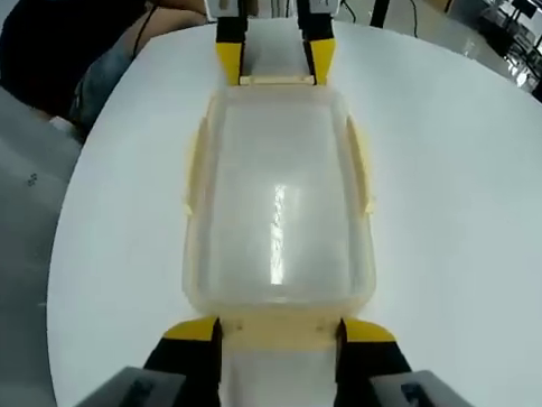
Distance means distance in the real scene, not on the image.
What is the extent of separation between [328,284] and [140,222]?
0.134 metres

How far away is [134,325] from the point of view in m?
0.125

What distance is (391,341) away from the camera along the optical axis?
7.6 cm

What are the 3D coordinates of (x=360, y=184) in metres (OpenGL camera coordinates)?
(0.056, 0.012, -0.140)

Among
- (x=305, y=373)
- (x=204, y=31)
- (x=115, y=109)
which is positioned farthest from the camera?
(x=204, y=31)

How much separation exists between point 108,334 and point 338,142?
218 millimetres

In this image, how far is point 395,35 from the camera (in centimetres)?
25.5

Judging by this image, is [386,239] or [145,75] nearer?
[386,239]

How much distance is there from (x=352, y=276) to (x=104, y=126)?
0.266 metres

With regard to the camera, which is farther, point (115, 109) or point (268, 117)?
point (115, 109)

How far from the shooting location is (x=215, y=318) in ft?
0.324

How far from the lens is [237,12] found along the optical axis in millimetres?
136

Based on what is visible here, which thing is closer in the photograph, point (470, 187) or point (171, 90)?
point (470, 187)

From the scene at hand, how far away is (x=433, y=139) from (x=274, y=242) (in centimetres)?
17.3

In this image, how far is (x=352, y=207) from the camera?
13.7 cm

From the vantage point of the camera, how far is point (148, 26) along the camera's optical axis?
1.299ft

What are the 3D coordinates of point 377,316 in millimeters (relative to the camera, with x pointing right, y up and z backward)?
(66, -70, -123)

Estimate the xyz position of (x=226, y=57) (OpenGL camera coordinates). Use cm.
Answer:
(-3.7, 11.9, -16.4)

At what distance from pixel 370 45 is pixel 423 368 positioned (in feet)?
1.125

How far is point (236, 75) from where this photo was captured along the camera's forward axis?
6.79 inches

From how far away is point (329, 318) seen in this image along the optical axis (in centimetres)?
11.1

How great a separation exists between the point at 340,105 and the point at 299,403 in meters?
0.220

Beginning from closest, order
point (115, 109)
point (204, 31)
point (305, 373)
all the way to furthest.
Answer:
point (305, 373) < point (115, 109) < point (204, 31)
